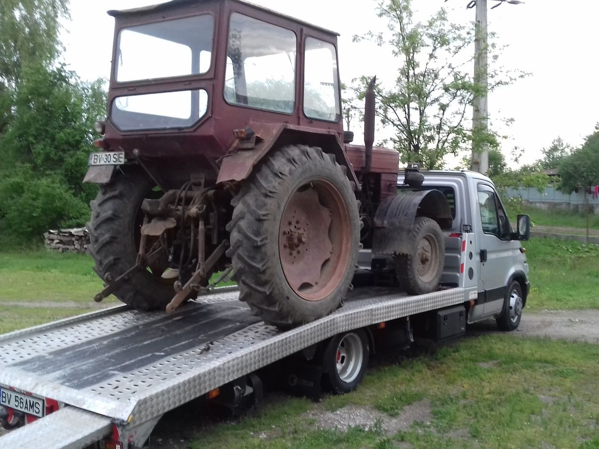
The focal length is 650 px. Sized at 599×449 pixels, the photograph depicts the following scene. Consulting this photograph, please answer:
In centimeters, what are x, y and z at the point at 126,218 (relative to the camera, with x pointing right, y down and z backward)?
(-162, -5, -621)

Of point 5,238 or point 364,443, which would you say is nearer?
point 364,443

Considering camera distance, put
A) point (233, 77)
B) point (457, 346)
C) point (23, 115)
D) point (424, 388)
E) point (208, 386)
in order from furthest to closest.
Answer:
point (23, 115) > point (457, 346) > point (424, 388) > point (233, 77) > point (208, 386)

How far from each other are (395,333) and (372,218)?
1311 mm

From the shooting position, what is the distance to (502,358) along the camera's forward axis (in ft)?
24.5

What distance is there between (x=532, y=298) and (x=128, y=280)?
29.9 feet

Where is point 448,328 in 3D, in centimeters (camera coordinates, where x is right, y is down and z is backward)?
(172, 120, -742)

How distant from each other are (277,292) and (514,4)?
1307 centimetres

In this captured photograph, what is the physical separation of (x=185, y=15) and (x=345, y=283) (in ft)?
8.97

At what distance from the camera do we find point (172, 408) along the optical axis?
167 inches

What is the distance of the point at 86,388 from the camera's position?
4.27 m

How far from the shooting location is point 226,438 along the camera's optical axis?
4.95 metres

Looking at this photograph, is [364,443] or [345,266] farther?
[345,266]

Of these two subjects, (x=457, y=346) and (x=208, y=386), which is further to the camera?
(x=457, y=346)

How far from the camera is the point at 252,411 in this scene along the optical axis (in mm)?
5505

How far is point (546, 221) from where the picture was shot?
90.1ft

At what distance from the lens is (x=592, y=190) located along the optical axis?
30.0 metres

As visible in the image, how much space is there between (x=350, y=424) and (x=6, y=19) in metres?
22.4

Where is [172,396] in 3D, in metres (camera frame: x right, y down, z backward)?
(-0.81, 1.10, -4.22)

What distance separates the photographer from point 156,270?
6.39 meters

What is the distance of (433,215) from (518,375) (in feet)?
6.89

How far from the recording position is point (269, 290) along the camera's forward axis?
5165 millimetres

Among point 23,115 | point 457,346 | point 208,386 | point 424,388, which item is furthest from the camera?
point 23,115
